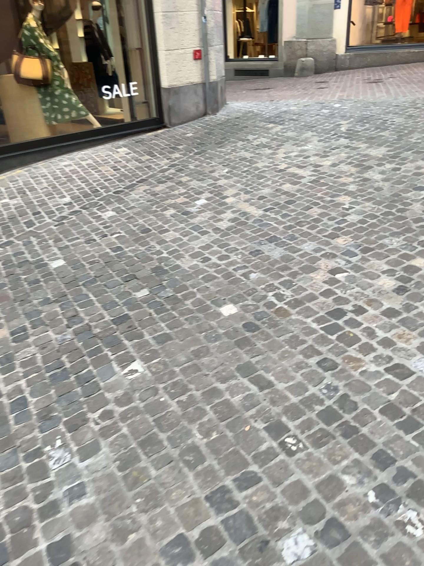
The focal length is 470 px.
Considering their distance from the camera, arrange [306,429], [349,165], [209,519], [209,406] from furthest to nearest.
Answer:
1. [349,165]
2. [209,406]
3. [306,429]
4. [209,519]

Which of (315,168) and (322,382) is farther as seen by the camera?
(315,168)

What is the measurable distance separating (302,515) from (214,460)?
1.23 feet

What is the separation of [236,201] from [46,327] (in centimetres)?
201

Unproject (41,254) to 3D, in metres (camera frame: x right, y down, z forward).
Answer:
(-1.34, -0.18, 3.73)

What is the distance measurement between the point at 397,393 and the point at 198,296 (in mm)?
1265

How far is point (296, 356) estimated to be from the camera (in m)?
2.19

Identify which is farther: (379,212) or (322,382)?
(379,212)

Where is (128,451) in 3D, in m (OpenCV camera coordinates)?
(-0.32, 0.68, 1.84)

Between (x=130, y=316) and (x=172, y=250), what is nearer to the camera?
(x=130, y=316)

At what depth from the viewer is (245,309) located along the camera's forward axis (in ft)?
8.48

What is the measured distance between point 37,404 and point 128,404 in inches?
17.3

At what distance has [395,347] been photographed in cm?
214

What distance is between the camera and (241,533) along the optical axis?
57.8 inches

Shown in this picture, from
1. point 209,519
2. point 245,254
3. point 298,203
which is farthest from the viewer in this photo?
point 298,203

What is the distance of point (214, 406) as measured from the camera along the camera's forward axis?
1.98 metres

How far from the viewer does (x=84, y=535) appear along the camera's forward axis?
1.55m

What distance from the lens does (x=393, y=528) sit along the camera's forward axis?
4.66 feet

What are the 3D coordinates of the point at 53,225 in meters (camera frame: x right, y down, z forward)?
(-1.42, -0.46, 4.23)

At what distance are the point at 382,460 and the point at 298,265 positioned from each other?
1.49m

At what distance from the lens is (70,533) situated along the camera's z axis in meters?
1.57

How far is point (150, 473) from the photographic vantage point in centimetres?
172

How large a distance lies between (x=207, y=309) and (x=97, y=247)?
1.41 m
